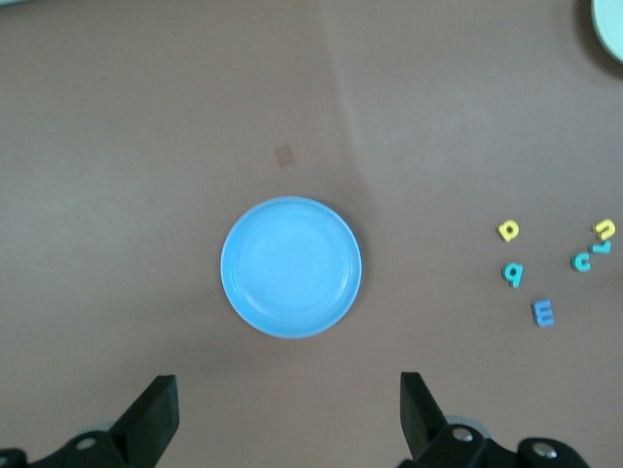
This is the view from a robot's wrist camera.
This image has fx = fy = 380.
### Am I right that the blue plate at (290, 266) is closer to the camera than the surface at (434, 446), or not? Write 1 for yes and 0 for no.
0

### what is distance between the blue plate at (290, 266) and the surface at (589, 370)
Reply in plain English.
Just about 47.5 centimeters.

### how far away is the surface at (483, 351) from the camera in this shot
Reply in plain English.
Around 56.2 centimeters.

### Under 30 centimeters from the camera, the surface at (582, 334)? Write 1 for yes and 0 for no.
0

